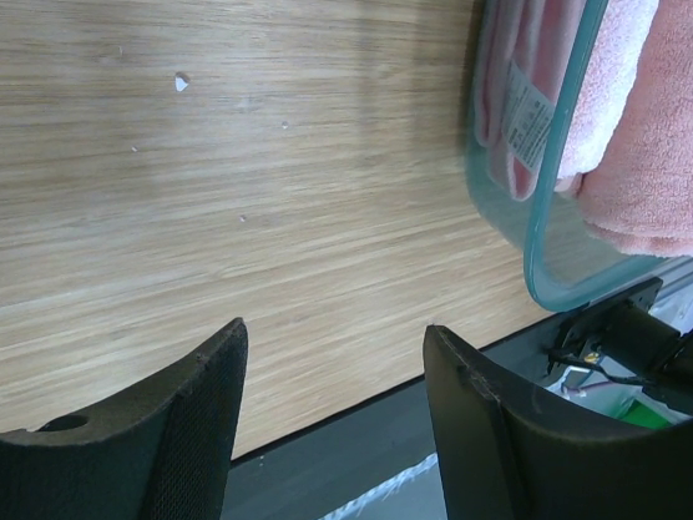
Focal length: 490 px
Distance of the point at (x=453, y=379) from the lens (mm)? No need to be exact. Answer: 109 mm.
Is the point at (x=679, y=262) farther from the camera than the point at (x=239, y=178), or is it the other way around? Answer: The point at (x=679, y=262).
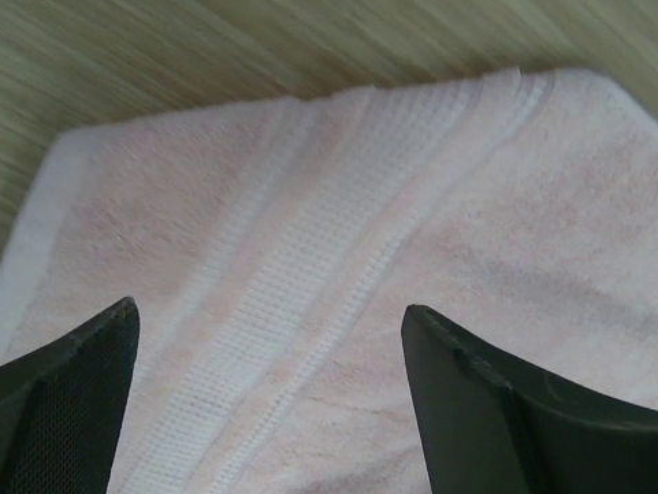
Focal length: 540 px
Distance of the point at (x=617, y=207) from the lens (mm)? No need to be exact. Answer: 237 mm.
Is the point at (x=182, y=299) farther from the camera than the point at (x=465, y=351), or is it the other way around? Answer: The point at (x=182, y=299).
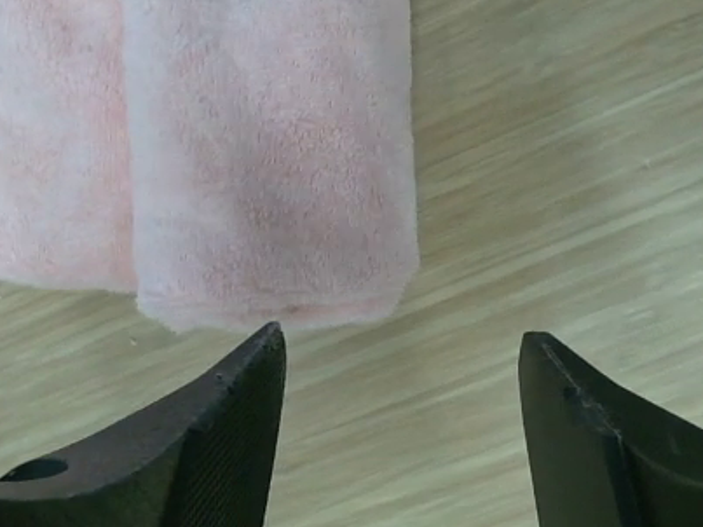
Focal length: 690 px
Distance of the point at (x=473, y=508) from the lens (mm)? No need to be exact. Answer: 246 mm.
Is the point at (x=464, y=72) farther from the camera than the point at (x=307, y=187), or is it the other way around? Answer: The point at (x=464, y=72).
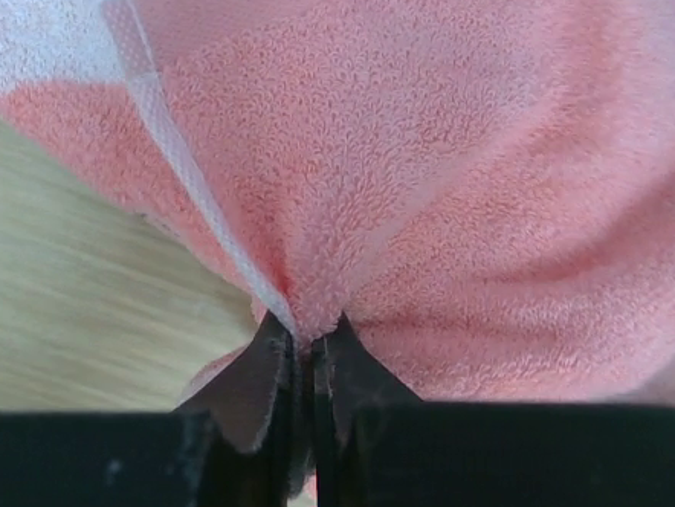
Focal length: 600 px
Distance of the point at (x=356, y=81) from the lens (mm)? No need to be exact. Answer: 161 mm.
Is the point at (x=184, y=185) farther from the camera than the point at (x=156, y=280), or is it the other way around? Answer: The point at (x=156, y=280).
